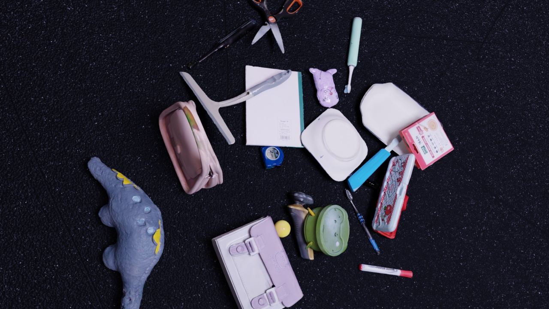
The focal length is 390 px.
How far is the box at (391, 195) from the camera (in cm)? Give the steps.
Edge pixels: (405, 154), (383, 235)
Physical span across the view ~ 21.0 cm
Span in the image = sqrt((405 - 383)**2 + (235 - 154)**2) = 84 px
Depth = focal length * physical span / span in the image = 390 * 21.0 / 84 = 97.5 cm
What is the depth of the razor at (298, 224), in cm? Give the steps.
Edge pixels: (301, 192), (302, 257)
Physical span across the view ~ 15.7 cm
Span in the image = sqrt((302 - 301)**2 + (257 - 192)**2) = 65 px
Depth = focal length * physical span / span in the image = 390 * 15.7 / 65 = 94.2 cm
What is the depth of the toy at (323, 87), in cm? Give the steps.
Edge pixels: (329, 69), (329, 107)
Physical span across the view ~ 10.1 cm
Span in the image = 107 - 69 = 38 px
Depth = focal length * physical span / span in the image = 390 * 10.1 / 38 = 103.7 cm
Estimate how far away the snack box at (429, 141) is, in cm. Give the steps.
Edge pixels: (415, 121), (437, 160)
Physical span across the view ~ 11.7 cm
Span in the image = sqrt((437 - 415)**2 + (160 - 121)**2) = 45 px
Depth = focal length * physical span / span in the image = 390 * 11.7 / 45 = 101.4 cm
